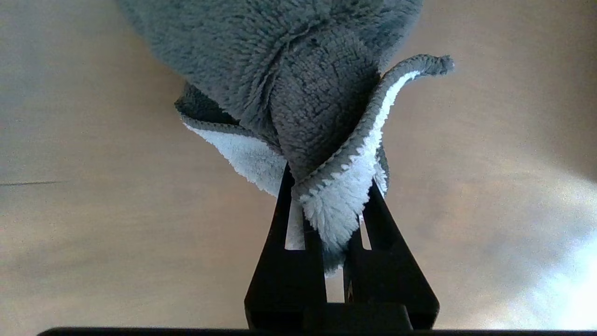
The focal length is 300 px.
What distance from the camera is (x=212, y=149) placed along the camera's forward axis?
0.526 ft

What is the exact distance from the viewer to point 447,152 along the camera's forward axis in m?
0.223

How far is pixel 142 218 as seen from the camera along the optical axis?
6.47 inches

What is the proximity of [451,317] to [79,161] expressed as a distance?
43.3 centimetres

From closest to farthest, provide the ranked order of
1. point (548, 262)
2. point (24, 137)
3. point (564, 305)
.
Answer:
1. point (24, 137)
2. point (548, 262)
3. point (564, 305)

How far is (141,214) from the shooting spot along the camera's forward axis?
6.42 inches

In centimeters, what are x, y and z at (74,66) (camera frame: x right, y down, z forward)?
(-8.8, -4.3, 12.1)

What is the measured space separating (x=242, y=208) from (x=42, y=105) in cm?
10.6

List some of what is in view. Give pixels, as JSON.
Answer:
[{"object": "cloth", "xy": [288, 93]}]

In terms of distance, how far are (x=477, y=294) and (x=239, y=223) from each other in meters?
0.349

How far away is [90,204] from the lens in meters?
0.152

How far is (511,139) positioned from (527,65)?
61 millimetres

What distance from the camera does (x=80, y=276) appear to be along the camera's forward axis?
171 mm

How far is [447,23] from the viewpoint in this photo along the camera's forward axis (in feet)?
0.560

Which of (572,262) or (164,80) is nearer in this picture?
(164,80)

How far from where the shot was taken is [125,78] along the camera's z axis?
0.421ft

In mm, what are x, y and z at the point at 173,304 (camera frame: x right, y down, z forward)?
(-83, 89, 206)

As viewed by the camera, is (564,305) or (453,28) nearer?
(453,28)
